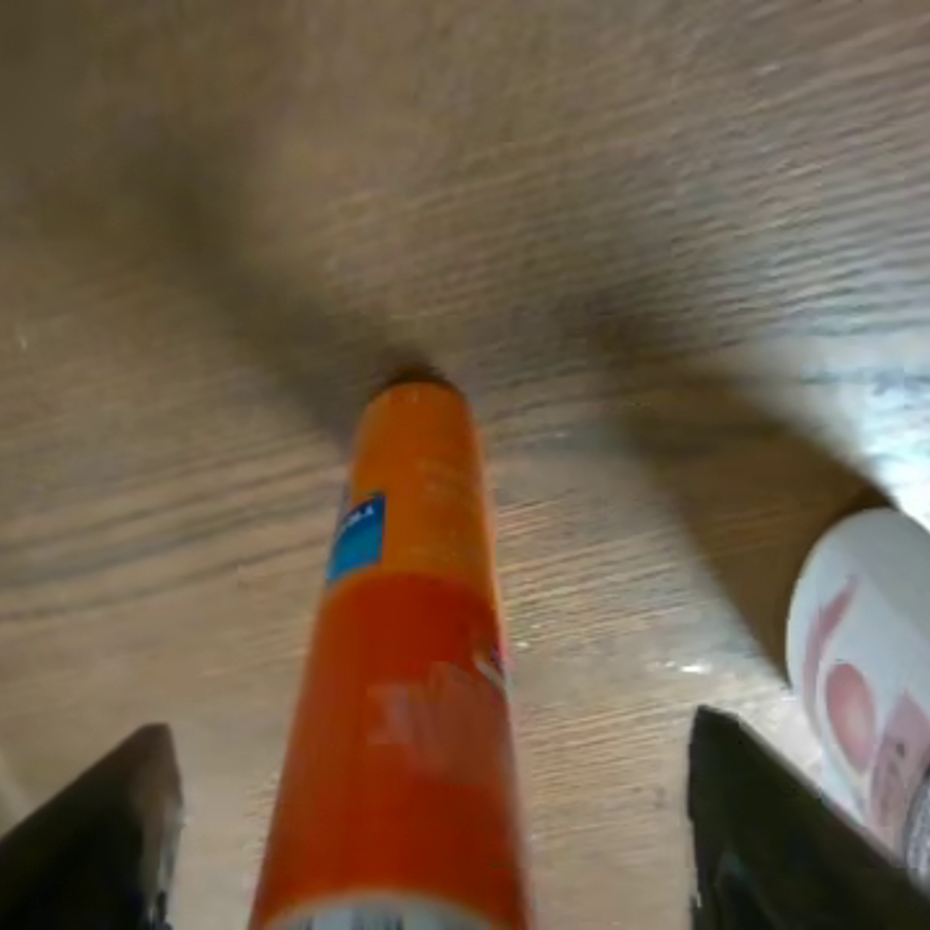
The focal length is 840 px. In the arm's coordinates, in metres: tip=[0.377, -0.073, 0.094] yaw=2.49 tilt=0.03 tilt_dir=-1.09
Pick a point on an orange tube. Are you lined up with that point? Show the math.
Orange tube: pixel (399, 616)
Spot straight below the gripper: (416, 439)
Gap right in the image ≈ -0.001 m
Gap up in the image ≈ 0.009 m, after correcting for the viewing angle (in raw pixels, the point is below the landing spot)
Image right, in the arm's axes = (cos(yaw), sin(yaw)) = (cos(2.49), sin(2.49)) = (-0.795, 0.606)
Image up, in the arm's axes = (-sin(yaw), cos(yaw)) = (-0.606, -0.795)
Move = gap right · image right + gap up · image up = -0.001 · (-0.795, 0.606) + 0.009 · (-0.606, -0.795) = (-0.005, -0.008) m
New position = tip + move = (0.377, -0.073) + (-0.005, -0.008) = (0.372, -0.081) m
Length of the move = √((-0.005)² + (-0.008)²) = 0.009 m
Lined up (within 0.02 m)? 0.009 < 0.02, so yes
